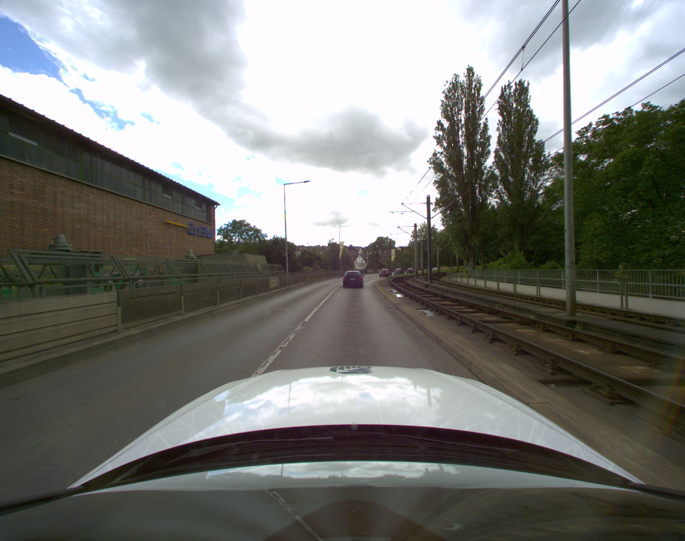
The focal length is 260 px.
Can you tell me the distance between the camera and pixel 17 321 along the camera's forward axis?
13.1ft

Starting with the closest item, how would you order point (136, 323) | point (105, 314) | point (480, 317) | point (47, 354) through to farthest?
point (47, 354)
point (105, 314)
point (136, 323)
point (480, 317)

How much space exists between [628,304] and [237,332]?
13.6 metres

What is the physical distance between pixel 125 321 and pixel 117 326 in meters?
0.22

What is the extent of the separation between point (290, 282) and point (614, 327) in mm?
19299

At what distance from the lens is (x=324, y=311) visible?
9.71m

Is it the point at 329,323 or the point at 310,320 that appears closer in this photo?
the point at 329,323

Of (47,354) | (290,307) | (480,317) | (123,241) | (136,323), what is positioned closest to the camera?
(47,354)

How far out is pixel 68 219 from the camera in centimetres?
1325

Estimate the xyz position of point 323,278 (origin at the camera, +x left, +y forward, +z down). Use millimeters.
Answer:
(3488, 36878, 1304)

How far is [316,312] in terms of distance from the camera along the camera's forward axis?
9475 mm

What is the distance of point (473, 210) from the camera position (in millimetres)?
40823

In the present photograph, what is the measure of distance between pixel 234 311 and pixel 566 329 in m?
9.78

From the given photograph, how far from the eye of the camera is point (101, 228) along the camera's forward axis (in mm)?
15007

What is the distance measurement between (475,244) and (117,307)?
3990 centimetres

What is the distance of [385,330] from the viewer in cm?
653

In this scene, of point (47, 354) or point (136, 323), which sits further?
point (136, 323)

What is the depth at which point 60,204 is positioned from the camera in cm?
1292

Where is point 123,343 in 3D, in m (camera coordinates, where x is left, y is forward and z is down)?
(4.58, 5.25, 1.51)

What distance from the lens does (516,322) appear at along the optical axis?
6136 millimetres

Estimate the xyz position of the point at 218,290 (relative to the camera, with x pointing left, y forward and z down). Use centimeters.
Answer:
(506, 1006, 82)

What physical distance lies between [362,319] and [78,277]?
761 cm
